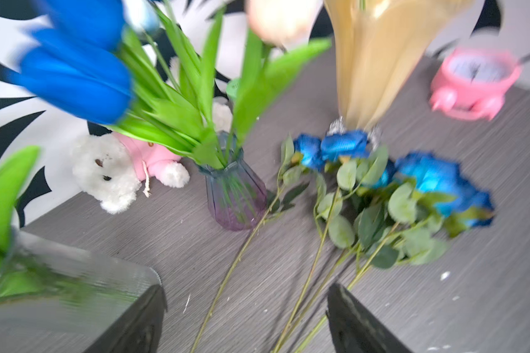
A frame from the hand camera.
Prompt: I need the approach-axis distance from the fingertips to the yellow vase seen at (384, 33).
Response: 18.4 cm from the fingertips.

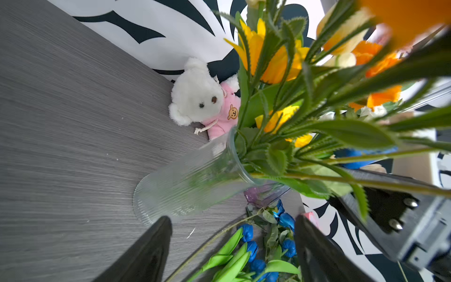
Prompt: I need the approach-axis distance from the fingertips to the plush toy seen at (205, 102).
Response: 28.8 cm from the fingertips.

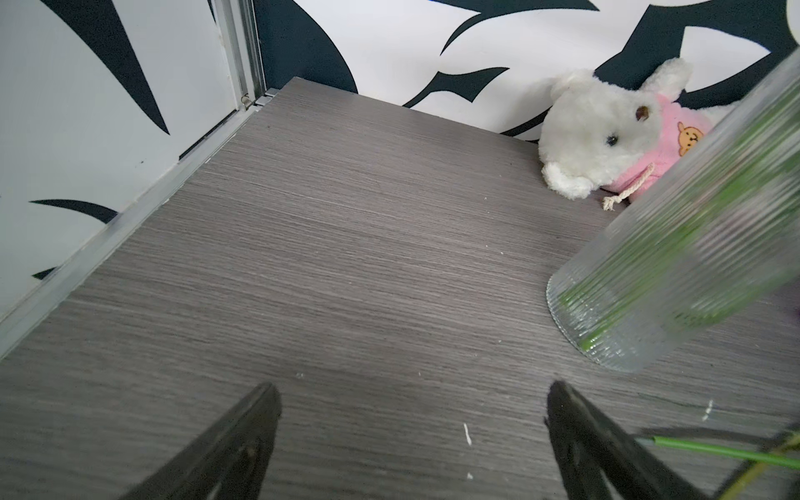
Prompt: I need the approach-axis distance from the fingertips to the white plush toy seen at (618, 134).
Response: 25.8 cm from the fingertips.

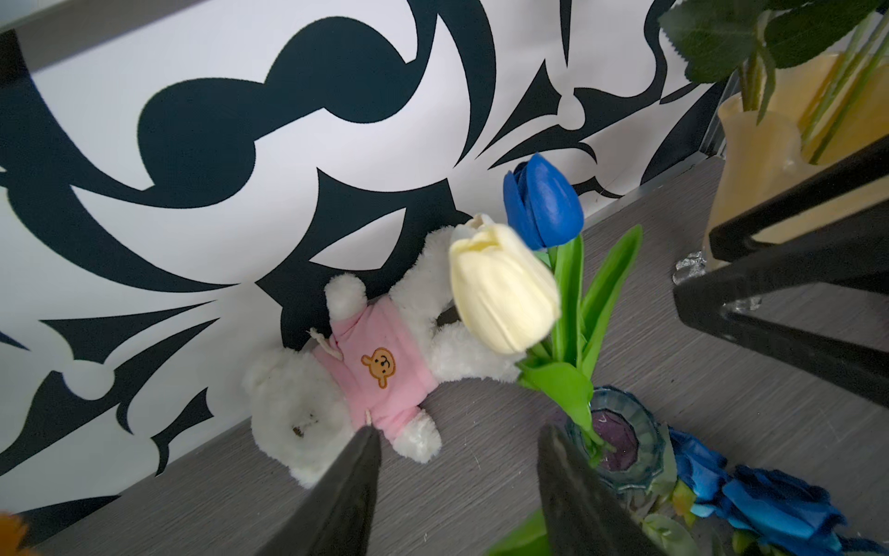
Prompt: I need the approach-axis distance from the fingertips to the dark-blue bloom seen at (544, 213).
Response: 6.4 cm from the fingertips.

